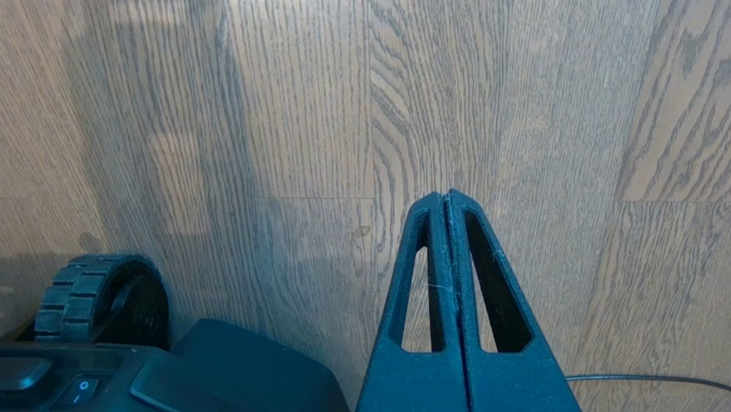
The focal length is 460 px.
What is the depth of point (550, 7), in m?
0.39
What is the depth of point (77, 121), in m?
0.45
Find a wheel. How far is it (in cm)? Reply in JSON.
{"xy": [105, 297], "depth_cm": 43.8}
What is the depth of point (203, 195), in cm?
48.8
